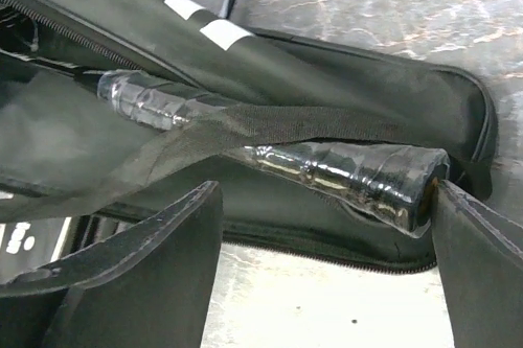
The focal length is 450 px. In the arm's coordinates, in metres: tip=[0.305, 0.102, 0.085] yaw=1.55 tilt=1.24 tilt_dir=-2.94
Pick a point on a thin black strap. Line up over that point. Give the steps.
Thin black strap: at (245, 125)
Where the gripper would land: (342, 193)
Gap right in the picture ≈ -0.045 m
Gap up in the picture ≈ 0.032 m
Picture right, in the arm's axes = (cos(yaw), sin(yaw)) = (cos(1.55), sin(1.55)) = (0.021, 1.000)
Picture up, in the arm's axes = (-sin(yaw), cos(yaw)) = (-1.000, 0.021)
Move = gap right × picture right + gap up × picture up = -0.045 × (0.021, 1.000) + 0.032 × (-1.000, 0.021) = (-0.033, -0.044) m
Goal = tip + move = (0.305, 0.102) + (-0.033, -0.044) = (0.272, 0.058) m
Length of the move = √((-0.033)² + (-0.044)²) = 0.055 m
Lined up to begin with (within 0.02 m)? 0.055 ≥ 0.02, so no
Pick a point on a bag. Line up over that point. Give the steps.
Bag: at (1, 126)
Where the gripper would land: (342, 193)
Gap right in the picture ≈ -0.293 m
Gap up in the picture ≈ 0.076 m
Picture right, in the arm's axes = (cos(yaw), sin(yaw)) = (cos(1.55), sin(1.55)) = (0.021, 1.000)
Picture up, in the arm's axes = (-sin(yaw), cos(yaw)) = (-1.000, 0.021)
Move = gap right × picture right + gap up × picture up = -0.293 × (0.021, 1.000) + 0.076 × (-1.000, 0.021) = (-0.082, -0.291) m
Goal = tip + move = (0.305, 0.102) + (-0.082, -0.291) = (0.223, -0.189) m
Length of the move = √((-0.082)² + (-0.291)²) = 0.302 m
Lined up to begin with (within 0.02 m)? 0.302 ≥ 0.02, so no
